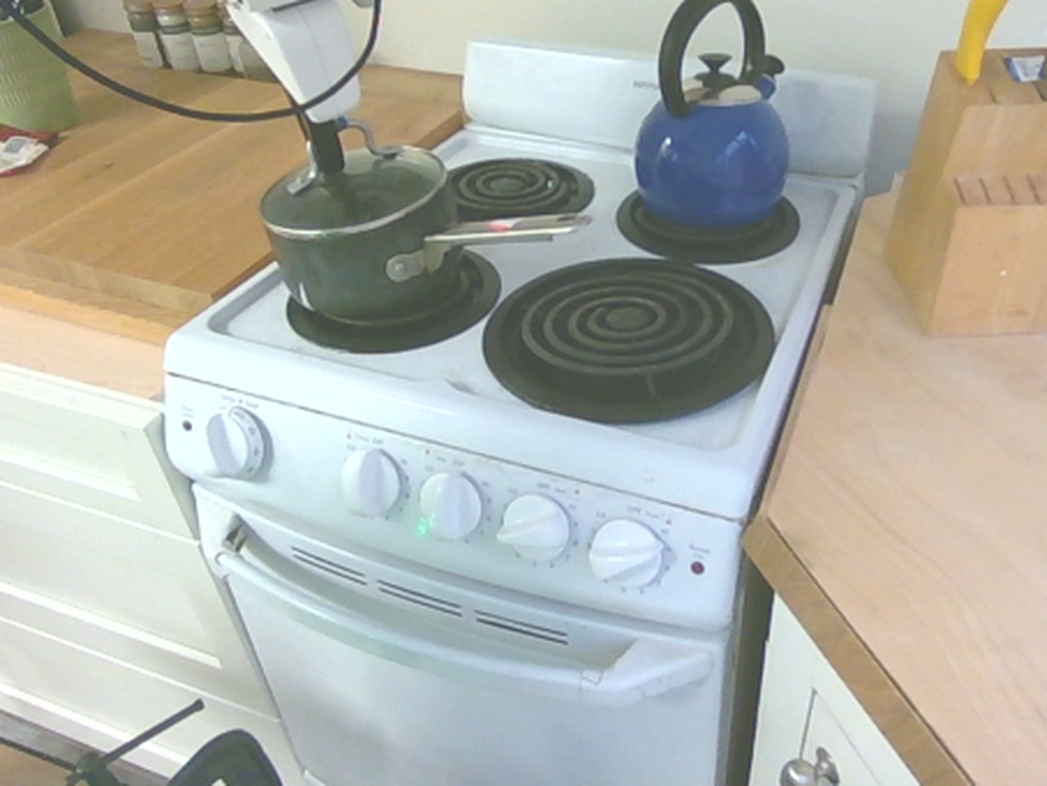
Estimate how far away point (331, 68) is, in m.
0.581
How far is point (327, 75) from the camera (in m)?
0.581
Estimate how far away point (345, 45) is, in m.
0.579
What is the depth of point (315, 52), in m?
0.571
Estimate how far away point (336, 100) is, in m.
0.593
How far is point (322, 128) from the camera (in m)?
0.692
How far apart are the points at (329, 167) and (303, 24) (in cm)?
17.6
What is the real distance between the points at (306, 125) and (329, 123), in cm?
1.8
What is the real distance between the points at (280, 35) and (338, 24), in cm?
3.7
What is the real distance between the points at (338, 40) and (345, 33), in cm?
0.6
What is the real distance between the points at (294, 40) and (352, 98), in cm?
5.2
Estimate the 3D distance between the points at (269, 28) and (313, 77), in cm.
3.8
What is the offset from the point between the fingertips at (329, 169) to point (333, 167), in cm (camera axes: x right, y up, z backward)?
0.6, 0.1, 0.8
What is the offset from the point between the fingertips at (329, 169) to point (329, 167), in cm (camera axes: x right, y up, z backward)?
0.3, 0.0, 1.0
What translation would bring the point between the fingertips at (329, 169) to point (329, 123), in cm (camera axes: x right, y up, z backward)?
1.3, 2.9, 4.0
